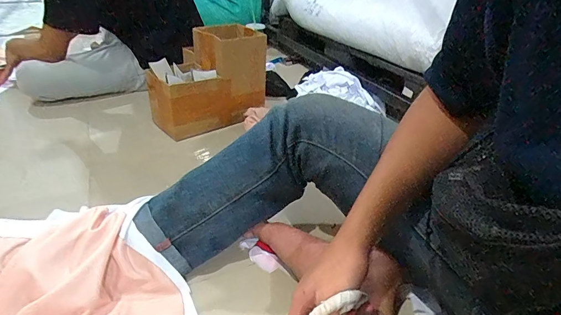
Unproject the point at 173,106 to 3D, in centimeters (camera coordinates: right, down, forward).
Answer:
(-28.5, -13.6, 95.6)

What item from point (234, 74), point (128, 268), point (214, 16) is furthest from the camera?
point (214, 16)

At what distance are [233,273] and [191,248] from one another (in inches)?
3.34

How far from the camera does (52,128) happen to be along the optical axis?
45.54 inches

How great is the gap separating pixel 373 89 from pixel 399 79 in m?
0.088

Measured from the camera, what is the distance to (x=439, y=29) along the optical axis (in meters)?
1.033

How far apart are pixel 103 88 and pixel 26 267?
36.65 inches

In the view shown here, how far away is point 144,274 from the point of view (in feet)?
1.766

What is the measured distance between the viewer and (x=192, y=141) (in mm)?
1018

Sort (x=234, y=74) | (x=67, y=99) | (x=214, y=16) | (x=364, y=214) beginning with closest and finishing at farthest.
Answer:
(x=364, y=214) → (x=234, y=74) → (x=67, y=99) → (x=214, y=16)

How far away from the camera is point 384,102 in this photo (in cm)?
118.9

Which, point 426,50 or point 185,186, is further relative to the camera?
point 426,50

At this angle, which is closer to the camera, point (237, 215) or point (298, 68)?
point (237, 215)

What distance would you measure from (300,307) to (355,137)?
27.0 cm

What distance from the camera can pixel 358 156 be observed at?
542 millimetres

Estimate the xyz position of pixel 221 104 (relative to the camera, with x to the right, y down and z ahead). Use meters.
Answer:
(-0.174, -0.154, 1.043)

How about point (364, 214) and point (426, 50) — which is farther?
point (426, 50)

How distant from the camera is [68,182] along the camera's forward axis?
1164 mm

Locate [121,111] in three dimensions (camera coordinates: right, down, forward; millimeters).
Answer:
(-535, -156, 1205)

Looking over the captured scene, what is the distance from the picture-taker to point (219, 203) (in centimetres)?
54.8

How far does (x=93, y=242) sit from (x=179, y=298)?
150 millimetres

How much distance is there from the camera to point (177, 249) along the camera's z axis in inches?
21.61

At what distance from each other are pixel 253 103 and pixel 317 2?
728 mm
